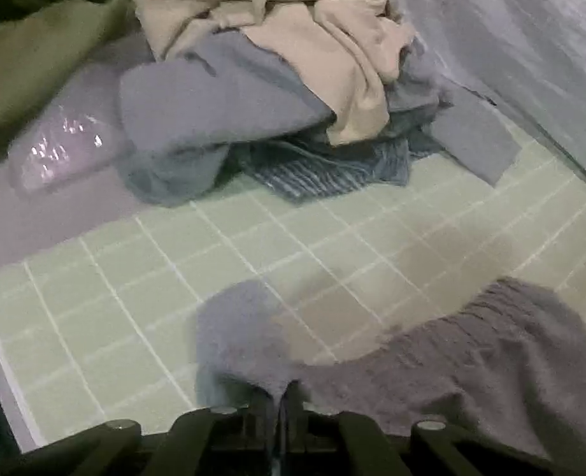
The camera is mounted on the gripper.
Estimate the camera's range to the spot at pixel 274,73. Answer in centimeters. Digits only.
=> 37.8
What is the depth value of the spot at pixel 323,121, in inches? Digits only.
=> 15.4
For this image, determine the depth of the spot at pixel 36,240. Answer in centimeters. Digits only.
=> 32.3
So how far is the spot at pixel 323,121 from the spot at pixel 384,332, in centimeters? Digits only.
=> 18.2
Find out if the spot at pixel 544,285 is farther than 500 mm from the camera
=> no
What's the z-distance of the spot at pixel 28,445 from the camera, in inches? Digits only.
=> 8.5
